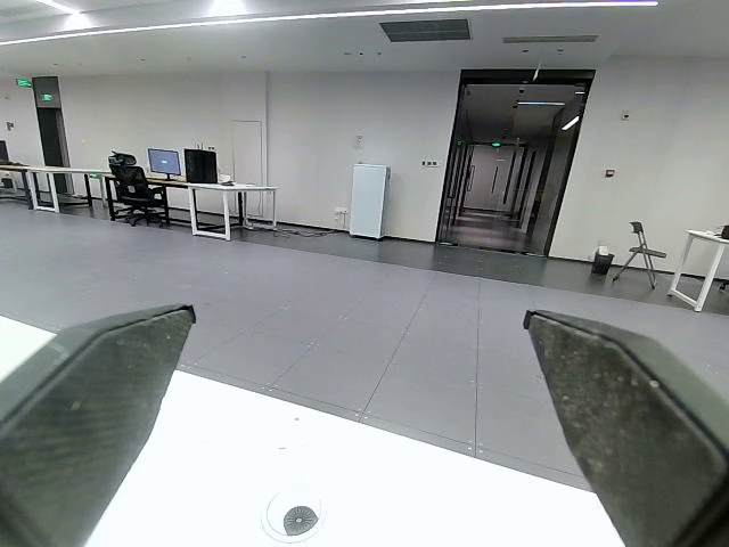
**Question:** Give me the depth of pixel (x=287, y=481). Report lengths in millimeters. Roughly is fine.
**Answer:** 340 mm

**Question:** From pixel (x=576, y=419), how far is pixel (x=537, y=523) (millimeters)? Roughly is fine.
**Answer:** 323 mm

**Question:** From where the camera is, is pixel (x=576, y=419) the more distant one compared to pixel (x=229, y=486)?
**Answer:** No

